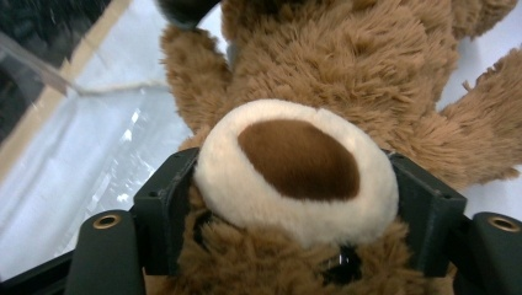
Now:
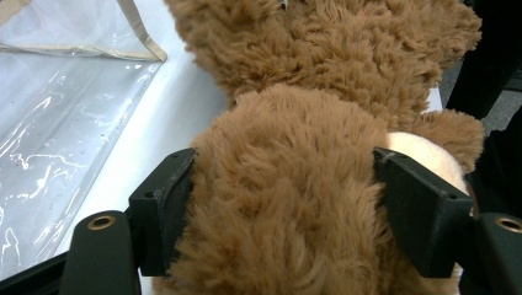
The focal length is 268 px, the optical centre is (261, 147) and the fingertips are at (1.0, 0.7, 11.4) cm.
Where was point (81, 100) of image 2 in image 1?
[157, 130]
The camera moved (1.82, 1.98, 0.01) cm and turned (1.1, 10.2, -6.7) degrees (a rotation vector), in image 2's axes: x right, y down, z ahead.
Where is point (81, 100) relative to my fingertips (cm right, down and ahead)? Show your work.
Same point in image 1: (157, 130)
Lens distortion: small
With the camera's turn undone = (157, 130) rotated by (-1.1, -10.2, 6.7) degrees = (100, 118)
Parallax in x = 100 - 81 = 19 px
Pixels from centre = 100 - 261 = -161 px
Depth = (focal length * move right - pixels from centre * move ahead) / parallax = (268 * 1.82 - (-161) * 0.01) / 19 = (487.76 - (-1.61)) / 19 = 489.37 / 19 = 25.8 cm
Right of the camera = (x - centre x) * depth / focal length = (81 - 261) * 25.8 / 268 = -17.3 cm
Down from the camera = (y - centre y) * depth / focal length = (100 - 147) * 25.8 / 268 = -4.5 cm
Offset = (right, down, depth) - fingertips = (-17.3, -4.5, 25.8) - (1.0, 0.7, 11.4) = (-18.3, -5.2, 14.4) cm
Between the fingers? no
